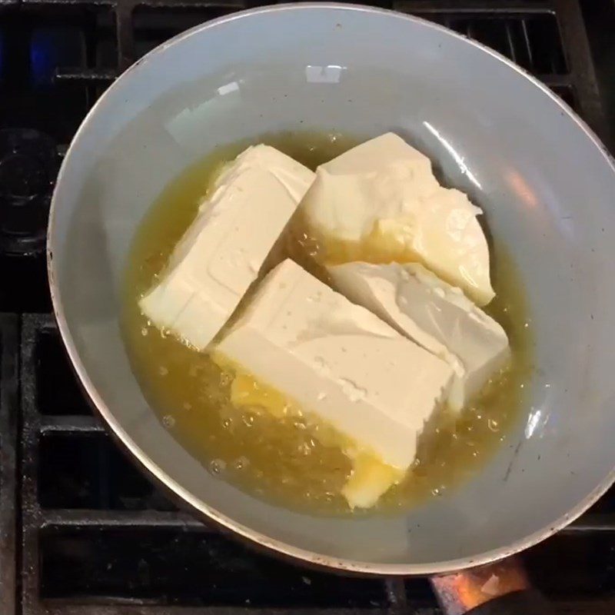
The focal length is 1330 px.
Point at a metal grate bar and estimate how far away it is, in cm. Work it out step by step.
Position in the image: (123, 520)
Opposite edges: (40, 517), (223, 531)
Span in pixels = sqrt((223 - 40)**2 + (531 - 517)**2) = 184 px
Physical span ~ 9.0 cm
Depth = focal length * physical span / span in pixels = 1330 * 9.0 / 184 = 65.1 cm
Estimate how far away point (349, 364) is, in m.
0.693
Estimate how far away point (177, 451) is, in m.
0.681
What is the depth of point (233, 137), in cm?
78.7
